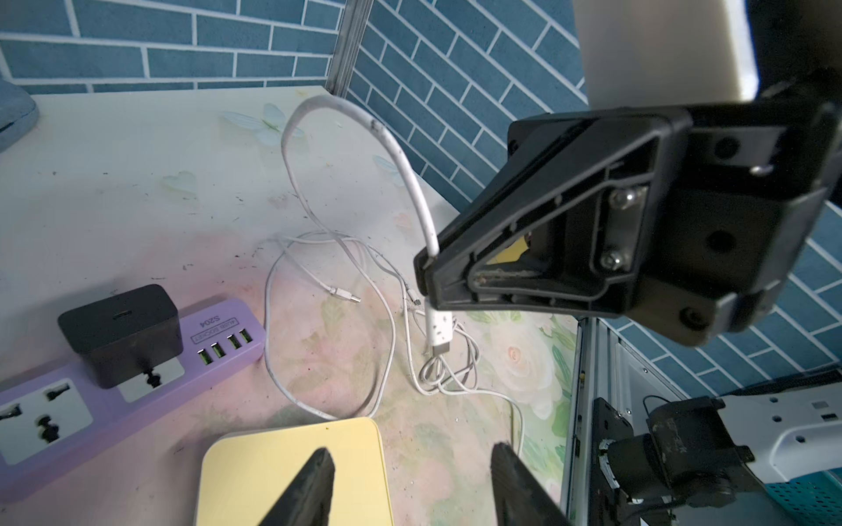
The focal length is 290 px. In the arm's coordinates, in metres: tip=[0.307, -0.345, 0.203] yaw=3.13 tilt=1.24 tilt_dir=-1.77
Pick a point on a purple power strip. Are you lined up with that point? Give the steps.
Purple power strip: at (121, 417)
Spot straight below the gripper: (295, 513)
Gap right in the image ~ -0.122 m
Gap up in the image ~ 0.039 m
Image right, in the arm's axes = (cos(yaw), sin(yaw)) = (cos(3.13), sin(3.13)) = (-1.000, 0.012)
Image up, in the arm's axes = (-sin(yaw), cos(yaw)) = (-0.012, -1.000)
Move = gap right * image right + gap up * image up = -0.122 * (-1.000, 0.012) + 0.039 * (-0.012, -1.000) = (0.122, -0.040) m
Target = tip + move = (0.307, -0.345) + (0.122, -0.040) = (0.429, -0.385) m
Length of the move = sqrt(0.122**2 + (-0.040)**2) = 0.128 m
Lined up (within 0.02 m)? 0.128 >= 0.02, so no
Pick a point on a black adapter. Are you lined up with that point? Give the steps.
Black adapter: at (124, 331)
Spot straight below the gripper: (295, 513)
Gap right in the image ~ -0.128 m
Gap up in the image ~ 0.069 m
Image right, in the arm's axes = (cos(yaw), sin(yaw)) = (cos(3.13), sin(3.13)) = (-1.000, 0.012)
Image up, in the arm's axes = (-sin(yaw), cos(yaw)) = (-0.012, -1.000)
Move = gap right * image right + gap up * image up = -0.128 * (-1.000, 0.012) + 0.069 * (-0.012, -1.000) = (0.127, -0.071) m
Target = tip + move = (0.307, -0.345) + (0.127, -0.071) = (0.434, -0.416) m
Length of the move = sqrt(0.127**2 + (-0.071)**2) = 0.145 m
Lined up (within 0.02 m)? 0.145 >= 0.02, so no
